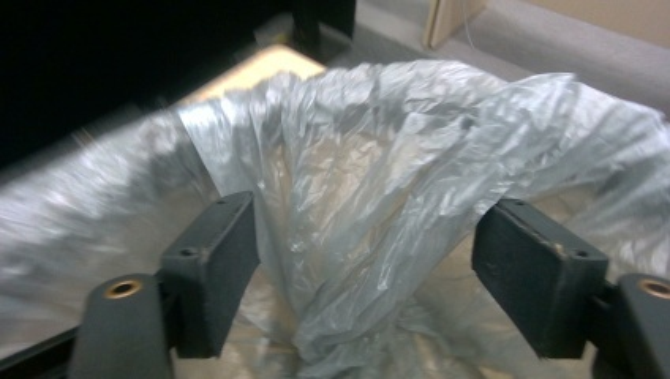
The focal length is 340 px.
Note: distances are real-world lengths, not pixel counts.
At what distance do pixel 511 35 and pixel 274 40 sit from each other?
1188mm

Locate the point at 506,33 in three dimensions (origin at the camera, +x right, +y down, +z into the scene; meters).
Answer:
(0.878, -0.794, 1.742)

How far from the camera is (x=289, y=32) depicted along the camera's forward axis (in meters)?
1.605

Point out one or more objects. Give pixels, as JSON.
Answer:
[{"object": "bag", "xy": [380, 206]}]

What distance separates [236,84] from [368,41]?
4.335 ft

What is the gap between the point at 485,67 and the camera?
62.73 inches

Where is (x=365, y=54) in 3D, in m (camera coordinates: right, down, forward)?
(0.149, -0.639, 1.625)

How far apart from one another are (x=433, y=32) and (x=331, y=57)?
19.51 inches

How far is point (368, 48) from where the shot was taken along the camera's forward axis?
1652mm

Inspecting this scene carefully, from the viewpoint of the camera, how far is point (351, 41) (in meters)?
1.681

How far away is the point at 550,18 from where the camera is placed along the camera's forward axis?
5.949ft

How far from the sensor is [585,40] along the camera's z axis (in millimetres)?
1710

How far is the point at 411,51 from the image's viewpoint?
1.636 m

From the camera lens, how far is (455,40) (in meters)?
1.708

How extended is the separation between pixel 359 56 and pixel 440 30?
0.403 m
